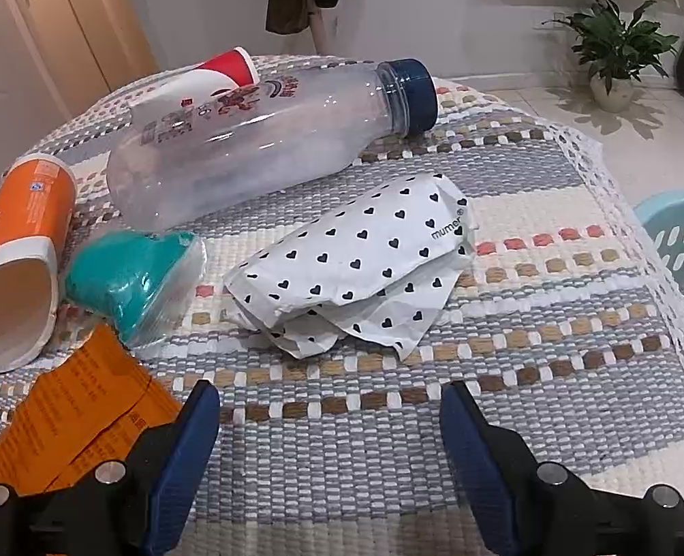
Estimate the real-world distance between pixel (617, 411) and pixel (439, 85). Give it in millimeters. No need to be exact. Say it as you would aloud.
Two hundred thirteen millimetres.
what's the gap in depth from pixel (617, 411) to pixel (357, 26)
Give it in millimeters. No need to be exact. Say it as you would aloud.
One thousand three hundred eighty-five millimetres.
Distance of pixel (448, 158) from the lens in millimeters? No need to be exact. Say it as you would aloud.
One hundred ninety-nine millimetres.
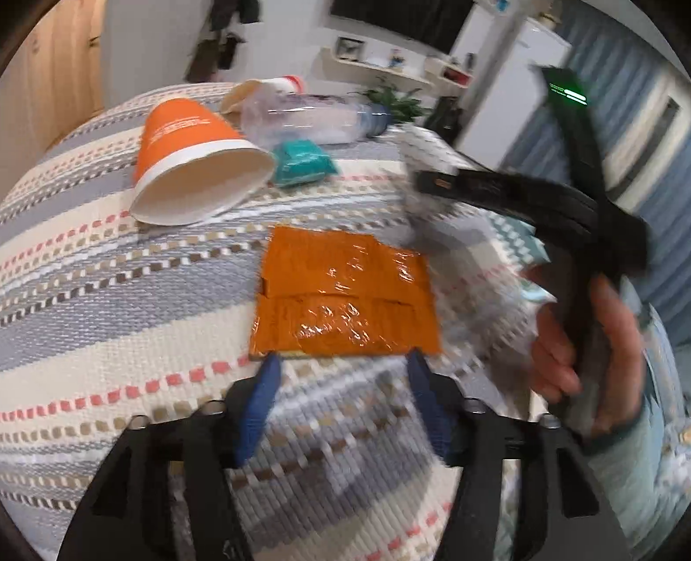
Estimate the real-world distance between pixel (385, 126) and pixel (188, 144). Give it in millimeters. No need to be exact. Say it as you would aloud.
Two hundred twenty-five millimetres.
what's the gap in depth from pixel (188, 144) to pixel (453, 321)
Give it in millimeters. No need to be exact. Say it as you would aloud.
Fifty-three millimetres.
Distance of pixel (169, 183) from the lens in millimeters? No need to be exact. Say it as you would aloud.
One hundred twenty-eight millimetres.
